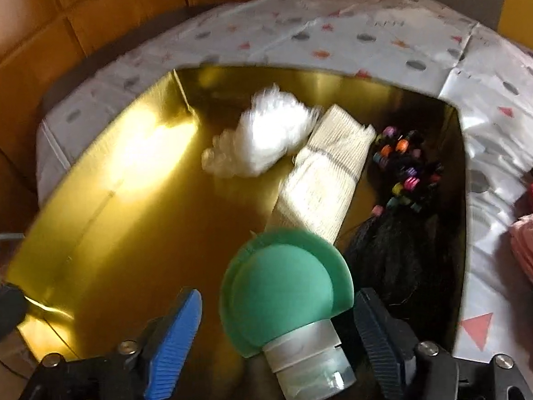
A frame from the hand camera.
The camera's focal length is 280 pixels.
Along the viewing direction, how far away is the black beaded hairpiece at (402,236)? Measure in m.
0.140 meters from the camera.
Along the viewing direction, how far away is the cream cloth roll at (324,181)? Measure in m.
0.165 meters from the camera.
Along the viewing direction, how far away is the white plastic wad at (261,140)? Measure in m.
0.179 meters from the camera.
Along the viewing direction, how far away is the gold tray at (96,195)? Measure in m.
0.219 meters from the camera.
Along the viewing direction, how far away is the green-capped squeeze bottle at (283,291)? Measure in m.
0.127 meters from the camera.
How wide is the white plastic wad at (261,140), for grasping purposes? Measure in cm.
Just about 4.0 centimeters.
